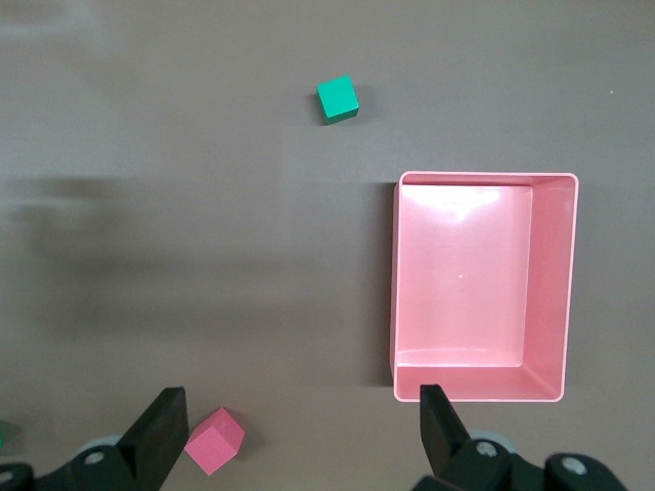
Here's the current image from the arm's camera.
point (349, 36) depth from viewpoint - 60 centimetres
point (353, 148) distance from lens - 62 centimetres
d(point (586, 38), point (628, 51)) - 7 centimetres
estimated depth of point (550, 97) - 61 centimetres
